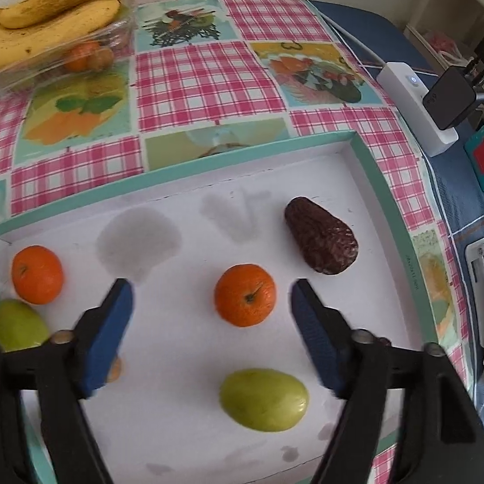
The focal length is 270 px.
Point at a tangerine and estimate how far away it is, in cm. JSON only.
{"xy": [245, 294], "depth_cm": 13.8}
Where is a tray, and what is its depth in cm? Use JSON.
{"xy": [376, 176], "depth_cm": 16.8}
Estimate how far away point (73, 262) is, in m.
0.169
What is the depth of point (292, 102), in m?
0.213
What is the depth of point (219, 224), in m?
0.180
